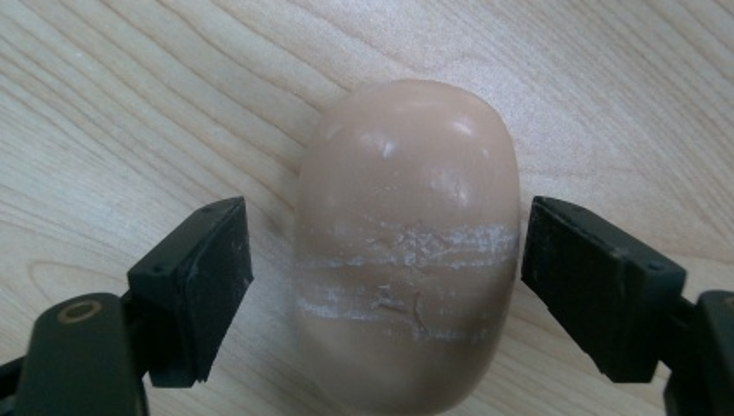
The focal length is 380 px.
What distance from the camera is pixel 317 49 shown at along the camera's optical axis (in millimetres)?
104

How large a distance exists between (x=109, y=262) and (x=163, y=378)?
0.070m

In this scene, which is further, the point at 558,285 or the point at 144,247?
the point at 144,247

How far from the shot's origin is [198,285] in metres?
0.067

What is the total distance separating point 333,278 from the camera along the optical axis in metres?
0.077

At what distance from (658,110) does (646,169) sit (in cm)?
1.7

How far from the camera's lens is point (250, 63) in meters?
0.105

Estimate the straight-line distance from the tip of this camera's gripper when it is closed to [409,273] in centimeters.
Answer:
3.8

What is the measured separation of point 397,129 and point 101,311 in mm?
60

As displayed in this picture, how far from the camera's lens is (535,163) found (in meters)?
0.109

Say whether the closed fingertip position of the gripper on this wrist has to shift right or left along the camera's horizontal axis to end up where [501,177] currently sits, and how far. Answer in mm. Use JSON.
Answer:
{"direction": "right", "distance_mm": 18}

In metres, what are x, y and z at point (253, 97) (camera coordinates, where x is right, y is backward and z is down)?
(-0.032, -0.107, -0.031)

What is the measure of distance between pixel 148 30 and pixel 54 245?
73 mm

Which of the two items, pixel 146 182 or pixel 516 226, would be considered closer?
pixel 516 226

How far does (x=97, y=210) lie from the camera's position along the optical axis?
11.5 centimetres

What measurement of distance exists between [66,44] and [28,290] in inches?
3.08

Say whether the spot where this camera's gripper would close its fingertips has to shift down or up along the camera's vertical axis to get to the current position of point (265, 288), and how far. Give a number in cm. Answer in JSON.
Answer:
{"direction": "down", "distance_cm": 1.9}

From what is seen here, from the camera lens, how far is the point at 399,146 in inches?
2.85

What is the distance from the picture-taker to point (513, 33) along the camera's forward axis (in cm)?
10.2

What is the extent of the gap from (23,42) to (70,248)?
0.198 ft

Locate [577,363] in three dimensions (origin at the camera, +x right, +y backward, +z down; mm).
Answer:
(69, -122, 51)

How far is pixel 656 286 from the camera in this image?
62mm

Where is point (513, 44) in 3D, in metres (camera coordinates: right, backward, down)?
(0.040, -0.102, -0.045)

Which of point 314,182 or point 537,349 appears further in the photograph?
point 537,349

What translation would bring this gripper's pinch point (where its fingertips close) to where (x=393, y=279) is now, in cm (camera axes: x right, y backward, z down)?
(-0.3, 3.7, 0.8)
